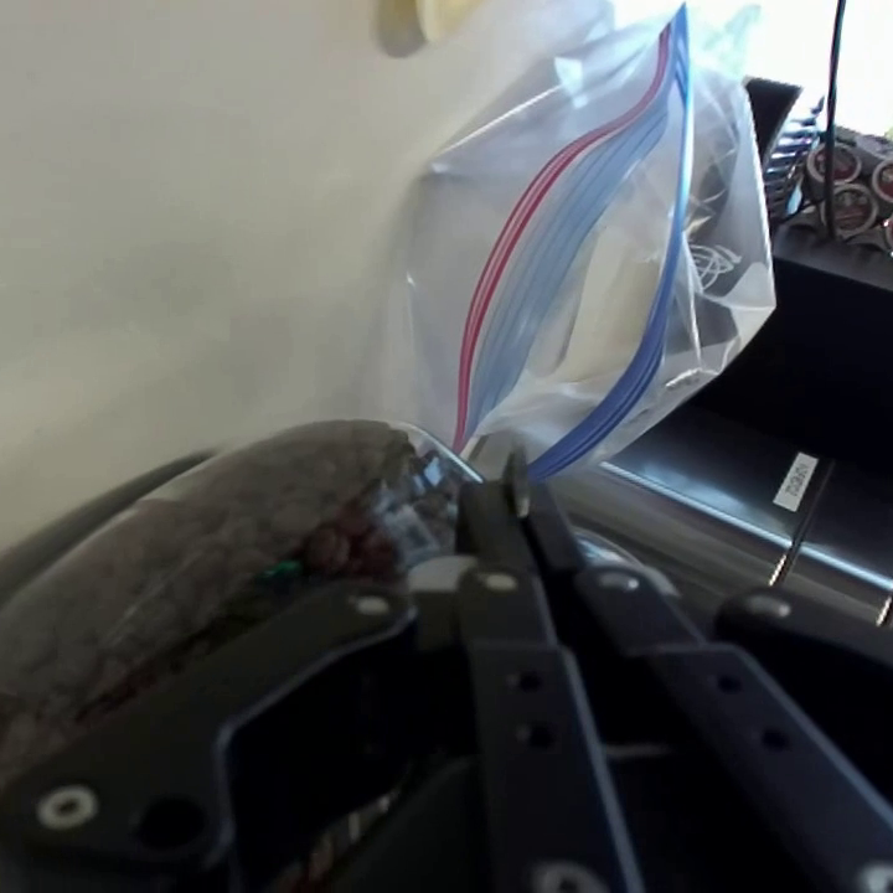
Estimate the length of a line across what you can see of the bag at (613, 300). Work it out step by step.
Real size ≈ 13.5 cm
Endpoints: (480, 123), (685, 397)
Apparent size = sqrt((685 - 480)^2 + (397 - 123)^2) = 342 px
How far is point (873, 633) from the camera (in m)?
0.115
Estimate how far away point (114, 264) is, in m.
0.226
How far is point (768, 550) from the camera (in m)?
0.454
